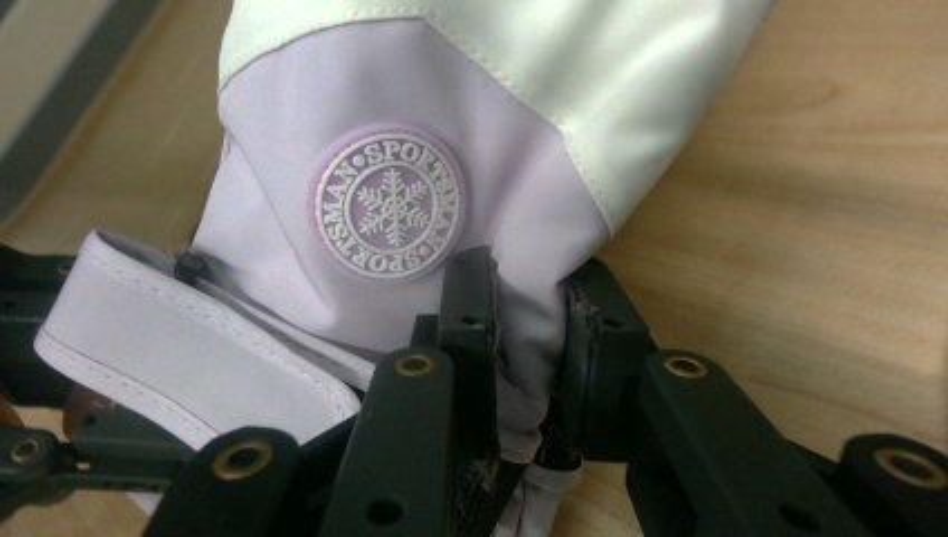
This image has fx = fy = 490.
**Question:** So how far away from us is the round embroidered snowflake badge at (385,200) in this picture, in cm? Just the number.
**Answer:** 8.6

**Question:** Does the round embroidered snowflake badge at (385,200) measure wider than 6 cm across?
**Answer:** no

